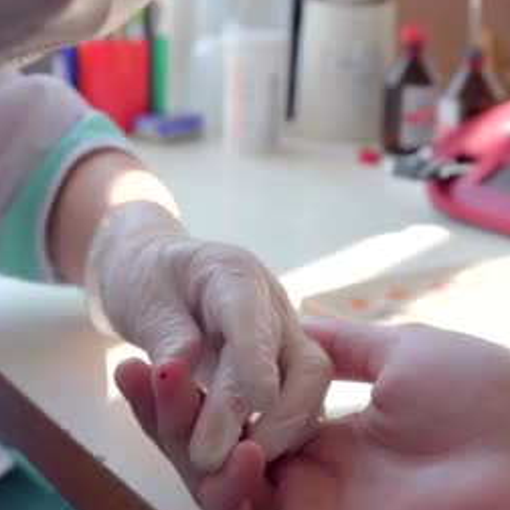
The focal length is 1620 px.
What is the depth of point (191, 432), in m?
0.846
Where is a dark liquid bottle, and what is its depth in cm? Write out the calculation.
Position in the image: (409, 98)
Edge pixels: (405, 152), (415, 27)
Size in the image = sqrt((415 - 405)^2 + (152 - 27)^2) = 125 px
Actual size ≈ 11.7 cm
Depth = focal length * actual size / size in the image = 1620 * 11.7 / 125 = 151.6 cm
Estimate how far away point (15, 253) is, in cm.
111.9
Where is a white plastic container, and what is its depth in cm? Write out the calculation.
Position in the image: (256, 88)
Edge pixels: (251, 152), (258, 29)
Size in the image = sqrt((258 - 251)^2 + (152 - 29)^2) = 123 px
Actual size ≈ 11.6 cm
Depth = focal length * actual size / size in the image = 1620 * 11.6 / 123 = 152.8 cm
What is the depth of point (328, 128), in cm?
159.6
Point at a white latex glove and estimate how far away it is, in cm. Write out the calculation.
Position in the image: (209, 328)
Edge pixels: (108, 217), (308, 438)
Size in the image = sqrt((308 - 108)^2 + (438 - 217)^2) = 298 px
Actual size ≈ 16.4 cm
Depth = focal length * actual size / size in the image = 1620 * 16.4 / 298 = 89.2 cm
